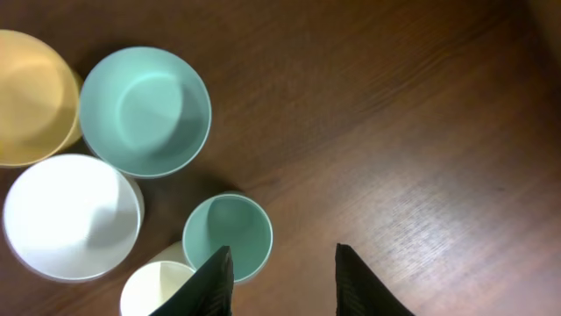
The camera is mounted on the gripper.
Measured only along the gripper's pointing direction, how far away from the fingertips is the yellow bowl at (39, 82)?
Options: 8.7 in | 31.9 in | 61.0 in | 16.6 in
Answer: 8.7 in
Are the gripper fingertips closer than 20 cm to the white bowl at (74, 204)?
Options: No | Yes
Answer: No
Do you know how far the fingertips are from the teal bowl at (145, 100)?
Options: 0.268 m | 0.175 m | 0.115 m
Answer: 0.268 m
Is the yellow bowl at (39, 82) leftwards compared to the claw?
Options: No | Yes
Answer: Yes
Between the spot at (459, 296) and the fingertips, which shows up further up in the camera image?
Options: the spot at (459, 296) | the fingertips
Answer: the fingertips
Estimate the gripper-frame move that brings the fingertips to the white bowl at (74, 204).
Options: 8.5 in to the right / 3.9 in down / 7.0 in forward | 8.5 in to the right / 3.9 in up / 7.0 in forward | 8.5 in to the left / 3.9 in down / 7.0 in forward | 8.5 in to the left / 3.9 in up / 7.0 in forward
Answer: 8.5 in to the left / 3.9 in down / 7.0 in forward
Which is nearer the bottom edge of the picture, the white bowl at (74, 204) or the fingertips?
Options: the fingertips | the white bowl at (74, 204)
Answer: the fingertips
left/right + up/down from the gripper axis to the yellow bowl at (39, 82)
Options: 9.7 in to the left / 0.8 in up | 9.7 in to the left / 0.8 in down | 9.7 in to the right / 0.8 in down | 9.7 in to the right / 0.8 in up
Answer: 9.7 in to the left / 0.8 in up
